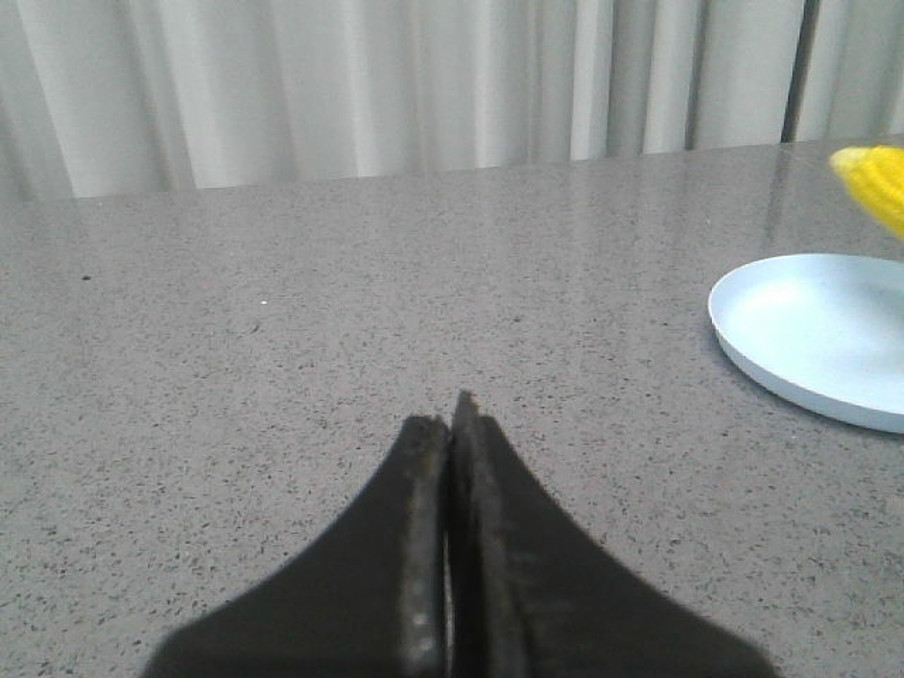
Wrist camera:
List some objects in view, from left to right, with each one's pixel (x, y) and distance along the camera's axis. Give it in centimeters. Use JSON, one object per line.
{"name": "white curtain", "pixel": [98, 98], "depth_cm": 70.3}
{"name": "white plate", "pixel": [824, 334], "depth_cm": 43.7}
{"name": "yellow object", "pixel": [873, 178], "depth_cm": 41.9}

